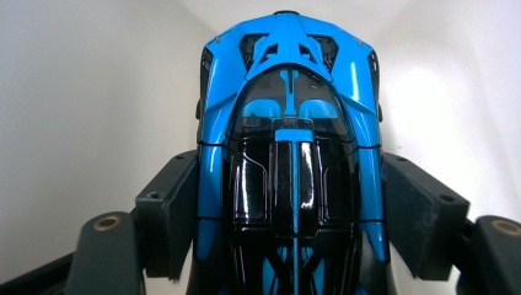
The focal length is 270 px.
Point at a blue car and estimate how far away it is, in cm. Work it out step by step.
Location: (288, 114)
Edges: (198, 152), (380, 152)
Span in the image = 380 - 198 = 182 px
Real span ≈ 5.9 cm
Depth = focal length · real span / span in the image = 270 · 5.9 / 182 = 8.8 cm
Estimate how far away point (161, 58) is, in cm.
23.0
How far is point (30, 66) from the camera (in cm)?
25.4
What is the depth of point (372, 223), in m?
0.081
